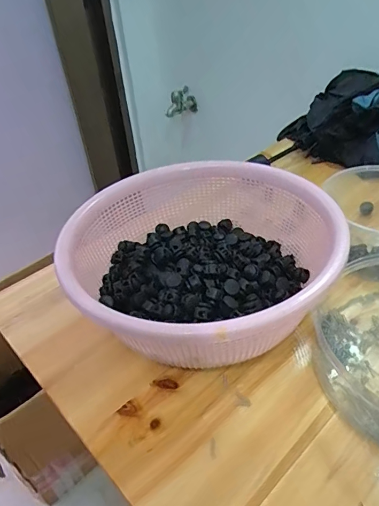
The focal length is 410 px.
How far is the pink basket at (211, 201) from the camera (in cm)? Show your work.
Opposite edges: (54, 260), (347, 260)
Actual size ≈ 32.8 cm
Size in the image = 347 - 54 = 293 px
Depth = focal length * actual size / size in the image = 410 * 32.8 / 293 = 45.9 cm
